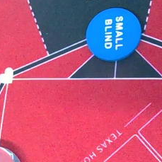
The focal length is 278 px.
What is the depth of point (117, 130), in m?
0.227
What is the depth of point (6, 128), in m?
0.251
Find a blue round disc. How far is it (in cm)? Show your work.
Position in the image: (115, 35)
Opposite edges: (86, 34), (141, 34)
Apparent span = 141 - 86 = 55 px
True span ≈ 4.8 cm
Depth = focal length * true span / apparent span = 278 * 4.8 / 55 = 24.3 cm
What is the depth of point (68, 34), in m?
0.253
